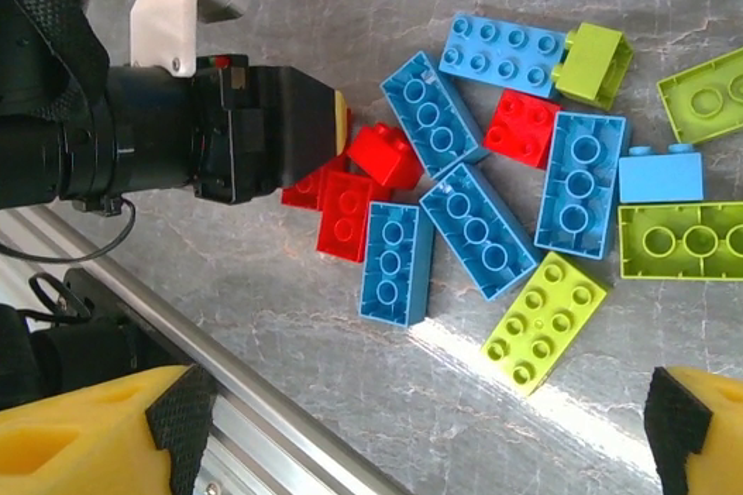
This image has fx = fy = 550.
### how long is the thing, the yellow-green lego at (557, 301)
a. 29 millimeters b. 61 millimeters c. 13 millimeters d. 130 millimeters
b

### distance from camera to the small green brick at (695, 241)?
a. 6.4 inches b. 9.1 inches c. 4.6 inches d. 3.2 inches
b

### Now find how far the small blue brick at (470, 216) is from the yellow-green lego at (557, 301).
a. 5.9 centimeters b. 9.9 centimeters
a

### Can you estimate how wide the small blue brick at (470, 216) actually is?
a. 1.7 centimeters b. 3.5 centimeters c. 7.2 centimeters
b

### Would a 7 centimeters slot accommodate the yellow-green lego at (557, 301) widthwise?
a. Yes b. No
a

